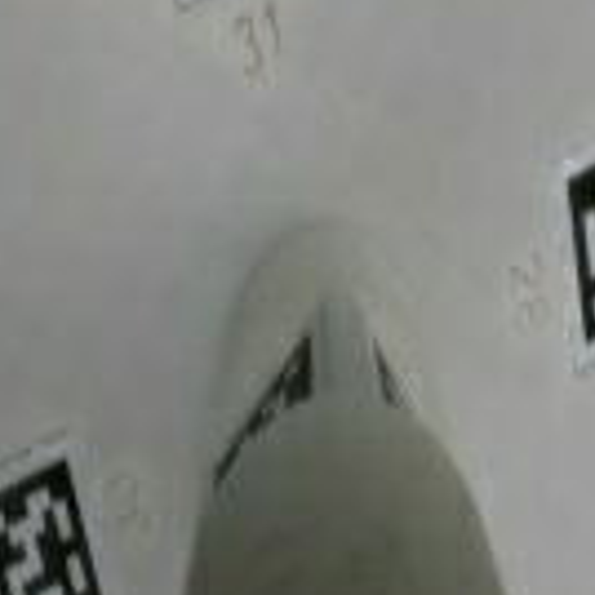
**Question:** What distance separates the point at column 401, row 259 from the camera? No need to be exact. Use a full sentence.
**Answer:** The distance from the camera to the point at column 401, row 259 comes out to 5 inches.

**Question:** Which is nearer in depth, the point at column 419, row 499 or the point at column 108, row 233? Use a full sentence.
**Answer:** Between the point at column 419, row 499 and the point at column 108, row 233, the one more in the foreground is the point at column 419, row 499.

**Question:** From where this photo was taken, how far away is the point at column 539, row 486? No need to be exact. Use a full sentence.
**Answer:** The camera sees the point at column 539, row 486 at a depth of 6 inches.

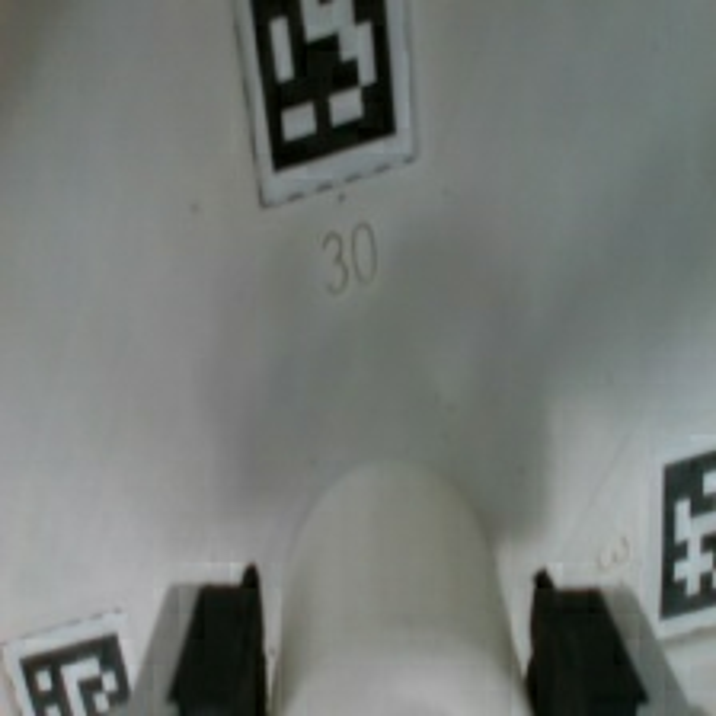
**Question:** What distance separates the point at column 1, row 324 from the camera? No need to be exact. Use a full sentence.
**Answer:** The distance from the camera to the point at column 1, row 324 comes out to 3 inches.

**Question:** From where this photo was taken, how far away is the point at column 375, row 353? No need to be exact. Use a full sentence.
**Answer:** The camera sees the point at column 375, row 353 at a depth of 3 inches.

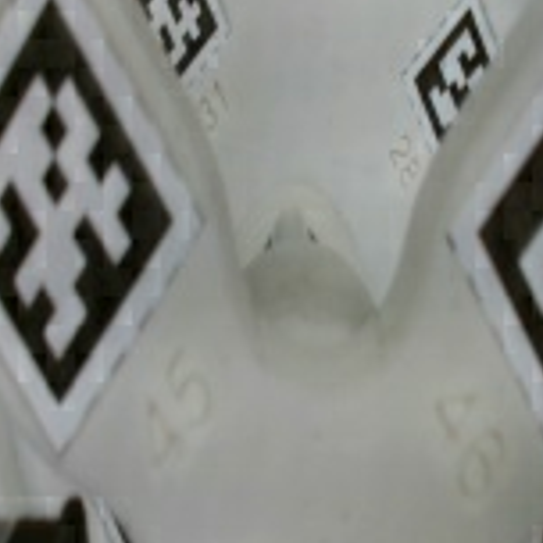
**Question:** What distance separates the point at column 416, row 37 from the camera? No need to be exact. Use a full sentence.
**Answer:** The distance from the camera to the point at column 416, row 37 comes out to 7 inches.

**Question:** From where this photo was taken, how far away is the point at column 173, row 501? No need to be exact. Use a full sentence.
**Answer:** The camera sees the point at column 173, row 501 at a depth of 3 inches.

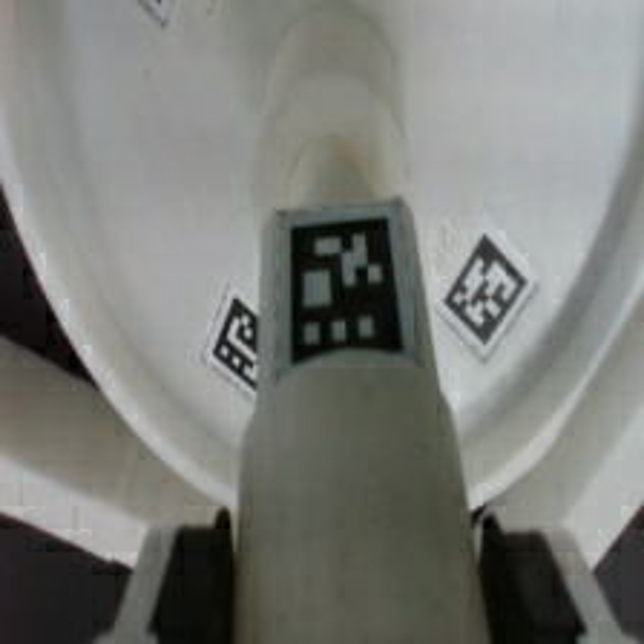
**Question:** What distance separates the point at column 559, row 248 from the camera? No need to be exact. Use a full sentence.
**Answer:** The distance from the camera to the point at column 559, row 248 comes out to 6 inches.

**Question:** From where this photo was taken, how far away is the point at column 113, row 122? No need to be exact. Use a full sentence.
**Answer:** The camera sees the point at column 113, row 122 at a depth of 6 inches.

